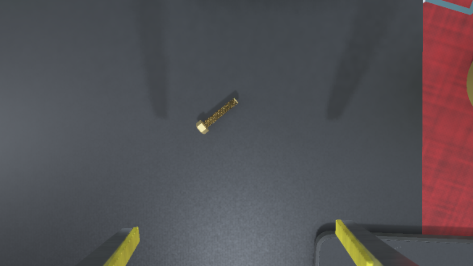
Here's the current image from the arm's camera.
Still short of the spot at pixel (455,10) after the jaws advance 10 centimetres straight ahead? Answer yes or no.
no

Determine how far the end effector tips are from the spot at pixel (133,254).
around 10.7 centimetres

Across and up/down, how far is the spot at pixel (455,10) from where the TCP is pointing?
right: 13.6 centimetres, up: 11.6 centimetres

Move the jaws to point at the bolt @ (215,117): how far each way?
left: 1.4 centimetres, up: 4.9 centimetres

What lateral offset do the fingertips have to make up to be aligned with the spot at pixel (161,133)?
left: 5.0 centimetres

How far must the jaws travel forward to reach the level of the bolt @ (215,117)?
around 5.5 centimetres

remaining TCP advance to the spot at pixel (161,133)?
around 6.2 centimetres

